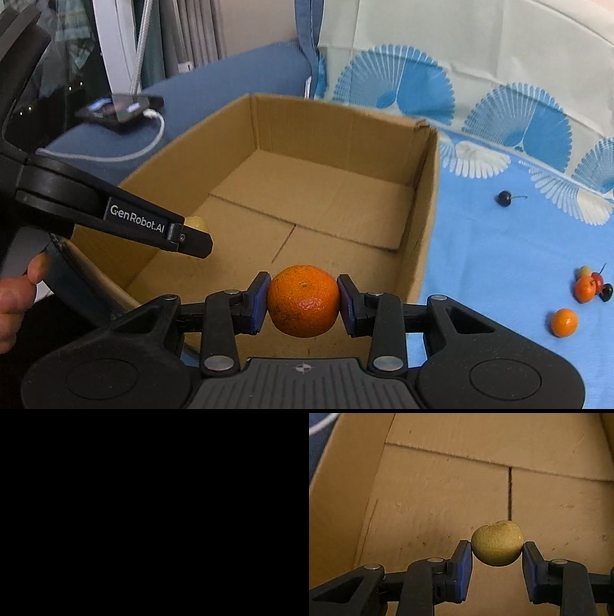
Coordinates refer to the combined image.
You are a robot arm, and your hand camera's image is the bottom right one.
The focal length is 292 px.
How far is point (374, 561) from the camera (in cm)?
21.5
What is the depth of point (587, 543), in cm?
27.5
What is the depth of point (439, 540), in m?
0.24
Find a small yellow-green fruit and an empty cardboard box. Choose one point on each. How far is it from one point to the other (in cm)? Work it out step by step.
Small yellow-green fruit: at (497, 542), depth: about 13.6 cm
Empty cardboard box: at (468, 467), depth: about 29.3 cm
Offset in the image plane: about 5.1 cm
Depth offset = 29.3 - 13.6 = 15.7 cm
Distance = sqrt(offset in the image plane^2 + depth offset^2) = sqrt(5.1^2 + 15.7^2) = 16.5 cm
